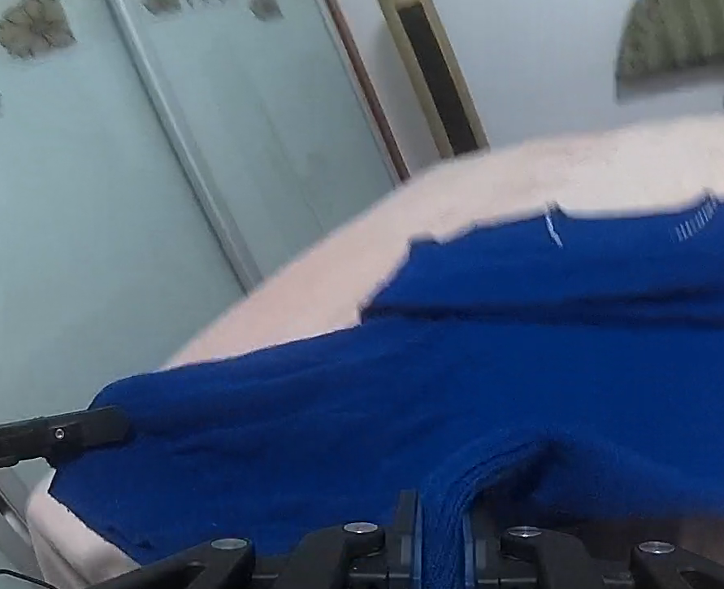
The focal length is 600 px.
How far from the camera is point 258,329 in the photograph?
719 mm

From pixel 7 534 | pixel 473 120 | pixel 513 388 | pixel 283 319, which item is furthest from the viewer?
pixel 473 120

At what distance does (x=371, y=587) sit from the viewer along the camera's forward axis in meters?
0.089

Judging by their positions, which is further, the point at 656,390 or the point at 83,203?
the point at 83,203

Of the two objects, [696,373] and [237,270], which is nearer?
[696,373]

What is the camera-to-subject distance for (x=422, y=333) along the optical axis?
1.681 feet

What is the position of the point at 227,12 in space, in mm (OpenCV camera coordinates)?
(-360, -722, 1407)

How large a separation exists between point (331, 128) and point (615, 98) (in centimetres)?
81.6

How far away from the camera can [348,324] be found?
617 mm

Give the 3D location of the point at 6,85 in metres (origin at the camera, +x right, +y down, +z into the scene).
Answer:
(-0.684, -0.409, 0.960)

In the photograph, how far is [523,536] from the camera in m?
0.093

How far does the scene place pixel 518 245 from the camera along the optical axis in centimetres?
61.4

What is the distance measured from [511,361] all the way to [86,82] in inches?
42.61

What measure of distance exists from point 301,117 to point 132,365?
826mm

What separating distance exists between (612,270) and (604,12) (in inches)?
52.21

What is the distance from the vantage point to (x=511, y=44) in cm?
162.7

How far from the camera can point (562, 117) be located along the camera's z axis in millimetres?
1667

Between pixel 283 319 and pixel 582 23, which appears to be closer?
pixel 283 319

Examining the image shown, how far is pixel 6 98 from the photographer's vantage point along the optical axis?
959mm

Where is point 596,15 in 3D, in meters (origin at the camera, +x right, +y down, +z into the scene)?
(0.619, -0.798, 1.468)

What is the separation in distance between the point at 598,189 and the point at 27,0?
3.715 ft

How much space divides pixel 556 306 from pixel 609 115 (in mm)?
1368

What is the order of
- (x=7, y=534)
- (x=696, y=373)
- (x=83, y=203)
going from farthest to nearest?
(x=83, y=203), (x=7, y=534), (x=696, y=373)
